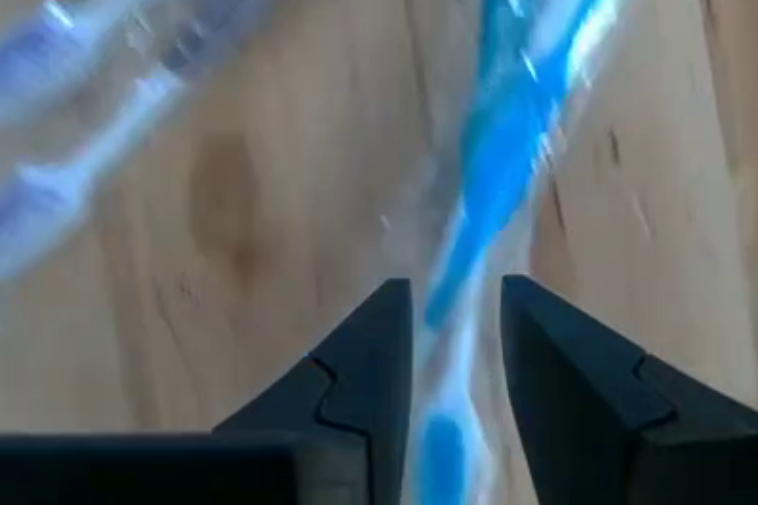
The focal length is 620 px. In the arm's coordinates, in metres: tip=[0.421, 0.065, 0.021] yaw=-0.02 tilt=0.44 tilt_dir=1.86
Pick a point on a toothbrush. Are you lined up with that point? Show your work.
Toothbrush: pixel (37, 65)
Going straight down, the gripper lands at: (469, 287)
Offset right in the picture ≈ -0.097 m
Offset up in the picture ≈ 0.048 m
Picture right, in the arm's axes = (cos(yaw), sin(yaw)) = (cos(-0.02), sin(-0.02)) = (1.000, -0.020)
Picture up, in the arm's axes = (-sin(yaw), cos(yaw)) = (0.020, 1.000)
Move = offset right * picture right + offset up * picture up = -0.097 * (1.000, -0.020) + 0.048 * (0.020, 1.000) = (-0.096, 0.050) m
Goal = tip + move = (0.421, 0.065) + (-0.096, 0.050) = (0.325, 0.115) m
Length of the move = sqrt((-0.096)^2 + 0.050^2) = 0.108 m
Lined up (within 0.02 m)? 0.108 >= 0.02, so no
